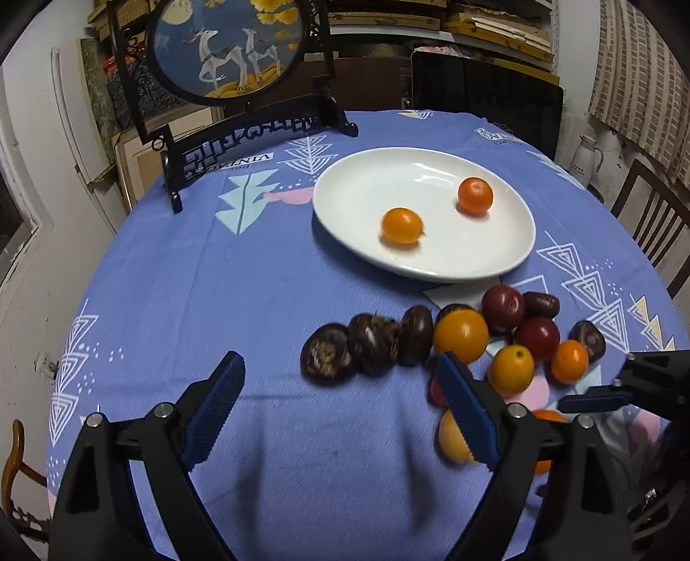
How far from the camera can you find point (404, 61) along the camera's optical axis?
35.80 inches

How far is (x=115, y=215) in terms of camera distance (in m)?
1.014

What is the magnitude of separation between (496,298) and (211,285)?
0.845 ft

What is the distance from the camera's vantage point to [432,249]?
0.258m

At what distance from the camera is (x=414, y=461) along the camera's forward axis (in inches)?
5.51

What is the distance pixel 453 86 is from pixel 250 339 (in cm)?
276.0

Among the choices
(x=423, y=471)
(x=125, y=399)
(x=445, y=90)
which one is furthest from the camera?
(x=445, y=90)

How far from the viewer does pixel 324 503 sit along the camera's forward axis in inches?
4.85

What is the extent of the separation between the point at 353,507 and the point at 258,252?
0.812 ft

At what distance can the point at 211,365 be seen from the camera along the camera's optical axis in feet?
0.623

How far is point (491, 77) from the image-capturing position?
4.571ft

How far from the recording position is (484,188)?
0.271 meters

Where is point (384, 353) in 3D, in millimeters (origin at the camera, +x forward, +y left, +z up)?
(167, -25, -46)

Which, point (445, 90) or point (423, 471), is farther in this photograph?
point (445, 90)

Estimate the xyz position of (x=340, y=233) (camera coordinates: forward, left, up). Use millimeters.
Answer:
(257, 4, 45)

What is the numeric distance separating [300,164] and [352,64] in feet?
3.006

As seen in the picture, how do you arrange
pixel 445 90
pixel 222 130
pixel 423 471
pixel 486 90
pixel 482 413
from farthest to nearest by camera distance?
pixel 445 90 > pixel 486 90 > pixel 222 130 > pixel 423 471 > pixel 482 413

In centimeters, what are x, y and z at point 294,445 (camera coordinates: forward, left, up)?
(15.1, 3.3, -10.8)

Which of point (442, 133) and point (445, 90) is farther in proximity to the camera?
point (445, 90)

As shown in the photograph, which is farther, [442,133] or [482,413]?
[442,133]

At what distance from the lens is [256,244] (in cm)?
28.5

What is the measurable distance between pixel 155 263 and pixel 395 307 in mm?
284

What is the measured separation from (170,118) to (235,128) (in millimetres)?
913
